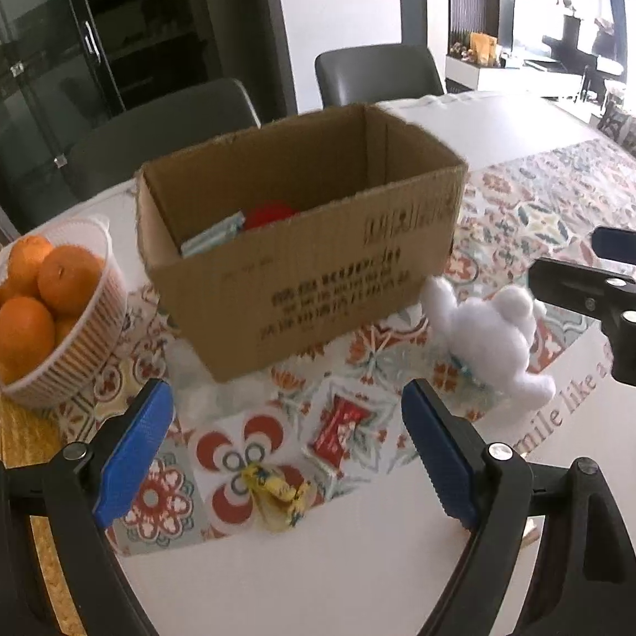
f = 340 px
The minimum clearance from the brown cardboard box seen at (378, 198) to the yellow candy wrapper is 7.7 cm.
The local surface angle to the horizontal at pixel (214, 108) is 68°.
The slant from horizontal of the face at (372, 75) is 59°.
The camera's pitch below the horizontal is 56°.
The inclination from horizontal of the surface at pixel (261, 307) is 89°.
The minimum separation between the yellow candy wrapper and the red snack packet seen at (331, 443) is 2.1 cm.
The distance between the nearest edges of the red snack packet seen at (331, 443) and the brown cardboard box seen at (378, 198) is 5.0 cm.
